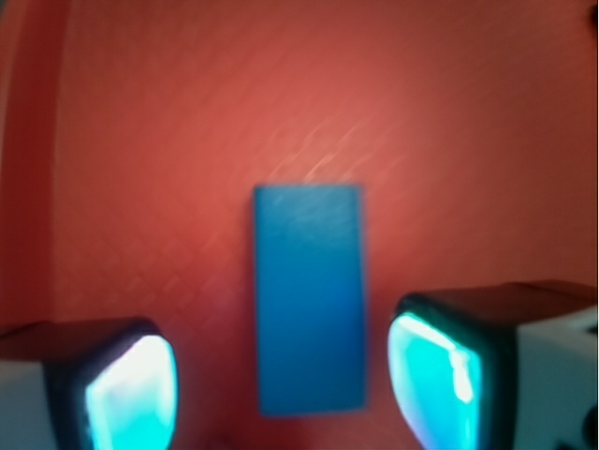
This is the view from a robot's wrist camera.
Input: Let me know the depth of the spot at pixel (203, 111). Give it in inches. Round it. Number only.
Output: 4
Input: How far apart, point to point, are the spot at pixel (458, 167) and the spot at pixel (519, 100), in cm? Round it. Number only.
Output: 4
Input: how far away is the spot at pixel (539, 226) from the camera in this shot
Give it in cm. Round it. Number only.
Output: 11
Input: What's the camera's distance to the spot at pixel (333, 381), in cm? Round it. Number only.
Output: 9
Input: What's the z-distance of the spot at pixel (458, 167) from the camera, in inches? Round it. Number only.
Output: 4
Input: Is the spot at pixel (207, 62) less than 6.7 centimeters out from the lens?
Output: no
